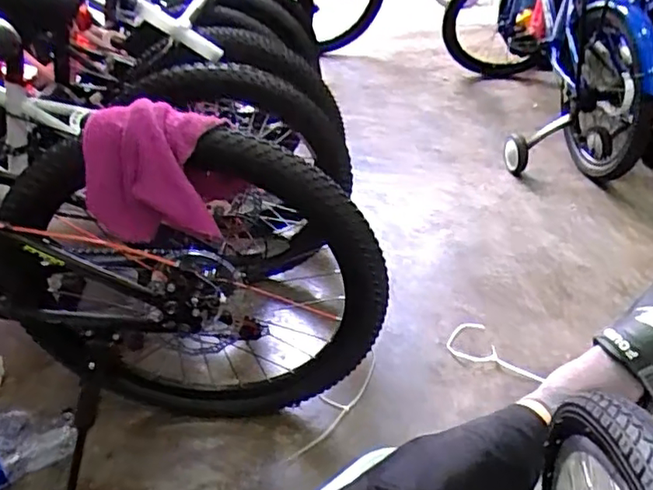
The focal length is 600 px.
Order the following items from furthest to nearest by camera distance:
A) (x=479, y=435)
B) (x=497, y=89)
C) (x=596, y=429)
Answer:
(x=497, y=89) → (x=479, y=435) → (x=596, y=429)

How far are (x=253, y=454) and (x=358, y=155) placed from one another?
104.1cm

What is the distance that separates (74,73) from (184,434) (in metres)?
0.717

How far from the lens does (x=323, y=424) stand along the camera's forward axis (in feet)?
3.280

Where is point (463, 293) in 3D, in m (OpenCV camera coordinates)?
(0.291, 0.103, 1.267)

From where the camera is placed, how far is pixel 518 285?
1.298m

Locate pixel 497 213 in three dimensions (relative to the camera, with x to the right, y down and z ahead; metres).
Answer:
(0.439, -0.081, 1.537)

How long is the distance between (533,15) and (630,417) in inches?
100.84

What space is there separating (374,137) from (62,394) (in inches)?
42.43

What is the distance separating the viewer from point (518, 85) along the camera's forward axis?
2.158m

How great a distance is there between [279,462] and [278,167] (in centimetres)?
49.6

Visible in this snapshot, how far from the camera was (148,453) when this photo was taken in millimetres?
959

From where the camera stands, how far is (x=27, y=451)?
92.1 cm

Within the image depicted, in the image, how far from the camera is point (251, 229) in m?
1.226

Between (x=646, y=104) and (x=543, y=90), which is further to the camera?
(x=543, y=90)

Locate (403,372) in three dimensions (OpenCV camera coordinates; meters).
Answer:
(0.137, 0.228, 1.072)

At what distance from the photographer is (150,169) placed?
0.671 m

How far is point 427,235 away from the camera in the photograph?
1.431 metres

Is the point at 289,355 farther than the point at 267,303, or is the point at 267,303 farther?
the point at 267,303

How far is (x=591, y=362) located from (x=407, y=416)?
38.5 cm

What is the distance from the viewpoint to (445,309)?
47.87 inches

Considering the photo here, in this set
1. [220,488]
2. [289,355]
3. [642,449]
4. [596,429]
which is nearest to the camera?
[642,449]

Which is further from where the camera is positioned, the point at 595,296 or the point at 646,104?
the point at 646,104
